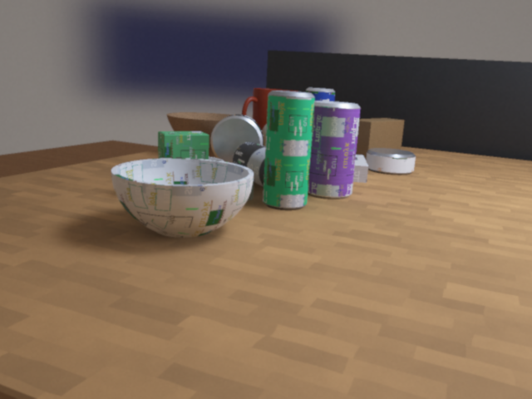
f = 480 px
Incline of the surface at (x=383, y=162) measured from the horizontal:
90°
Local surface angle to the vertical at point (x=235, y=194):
9°
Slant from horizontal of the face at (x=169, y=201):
79°
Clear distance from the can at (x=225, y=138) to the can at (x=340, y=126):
14.5 centimeters
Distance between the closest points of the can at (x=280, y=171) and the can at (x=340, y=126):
3.3 centimeters
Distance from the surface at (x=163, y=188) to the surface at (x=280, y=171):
17.6 centimeters
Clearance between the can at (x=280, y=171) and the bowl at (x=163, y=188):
5.4 centimeters
